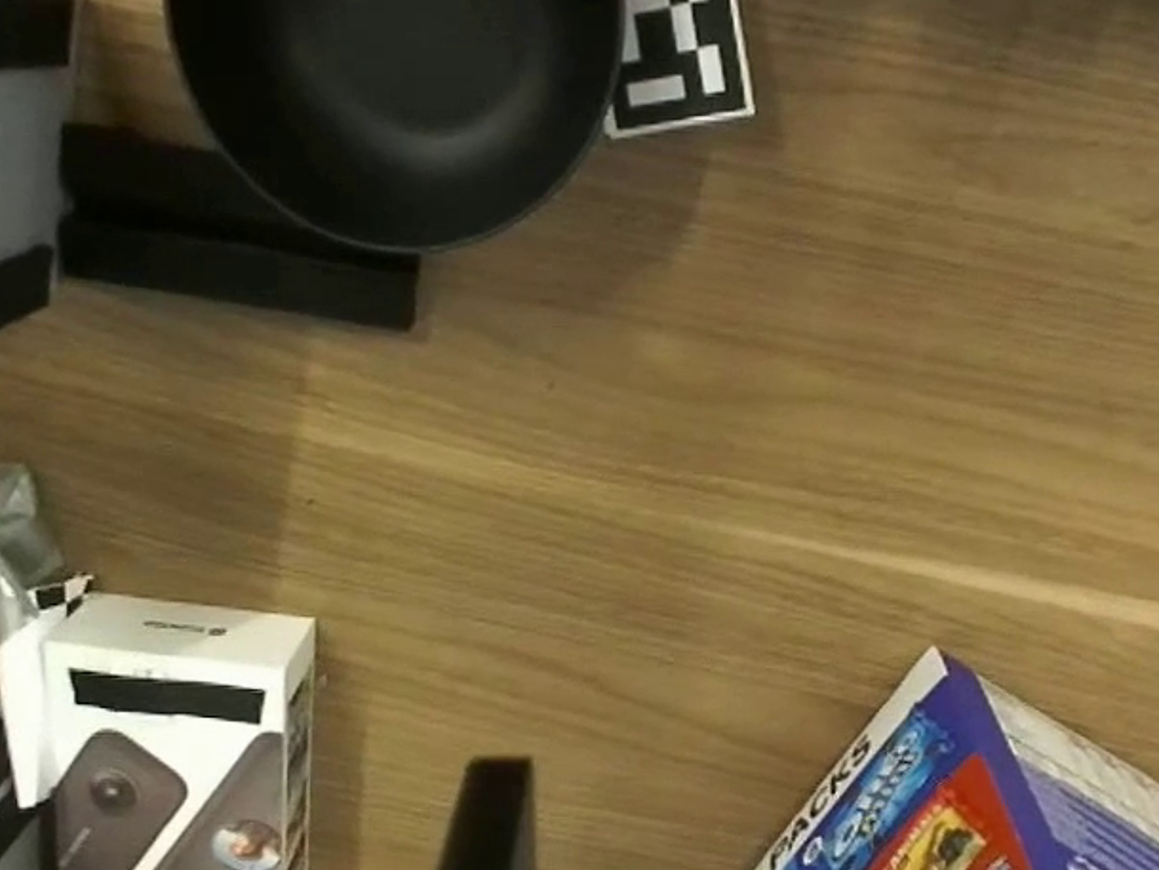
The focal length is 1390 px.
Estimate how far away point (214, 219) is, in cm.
61.1
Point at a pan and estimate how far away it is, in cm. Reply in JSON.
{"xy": [392, 48], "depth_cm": 58.0}
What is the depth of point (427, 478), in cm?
66.4
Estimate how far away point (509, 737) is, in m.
0.72
